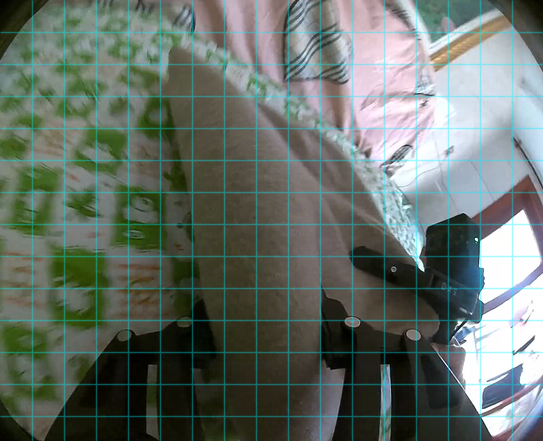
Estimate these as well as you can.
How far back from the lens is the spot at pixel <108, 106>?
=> 11 cm
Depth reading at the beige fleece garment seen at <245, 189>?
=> 9 cm
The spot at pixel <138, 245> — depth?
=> 10 cm
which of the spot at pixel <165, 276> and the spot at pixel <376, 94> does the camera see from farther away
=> the spot at pixel <376, 94>
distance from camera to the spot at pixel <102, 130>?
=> 10 cm
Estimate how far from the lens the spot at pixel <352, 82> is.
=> 36 cm
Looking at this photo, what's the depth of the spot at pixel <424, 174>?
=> 119 cm
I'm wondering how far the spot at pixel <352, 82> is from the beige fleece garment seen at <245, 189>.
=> 43 cm
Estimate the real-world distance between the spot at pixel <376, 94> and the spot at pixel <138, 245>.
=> 58 cm
